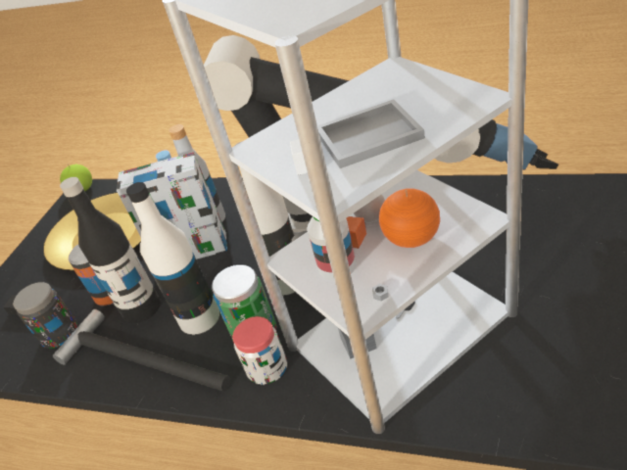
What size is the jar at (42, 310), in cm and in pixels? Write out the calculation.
Real size ≈ 11.8 cm
Endpoints: (25, 288), (65, 340)
Size in the image = √((65 - 25)² + (340 - 288)²) = 66 px
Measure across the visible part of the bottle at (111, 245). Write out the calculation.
Real size ≈ 7.4 cm
Endpoints: (87, 259), (127, 238)
Size in the image = √((127 - 87)² + (259 - 238)²) = 45 px
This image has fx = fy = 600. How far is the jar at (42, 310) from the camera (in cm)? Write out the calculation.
Depth = focal length · real size / size in the image = 600 · 11.8 / 66 = 107.3 cm
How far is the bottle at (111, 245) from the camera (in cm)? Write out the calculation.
Depth = focal length · real size / size in the image = 600 · 7.4 / 45 = 98.7 cm
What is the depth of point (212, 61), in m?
0.963
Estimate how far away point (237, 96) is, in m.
0.996
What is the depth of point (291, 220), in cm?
120.0
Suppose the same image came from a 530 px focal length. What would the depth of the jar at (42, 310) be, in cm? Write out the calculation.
Depth = focal length · real size / size in the image = 530 · 11.8 / 66 = 94.8 cm
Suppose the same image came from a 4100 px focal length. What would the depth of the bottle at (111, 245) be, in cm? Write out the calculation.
Depth = focal length · real size / size in the image = 4100 · 7.4 / 45 = 674.2 cm
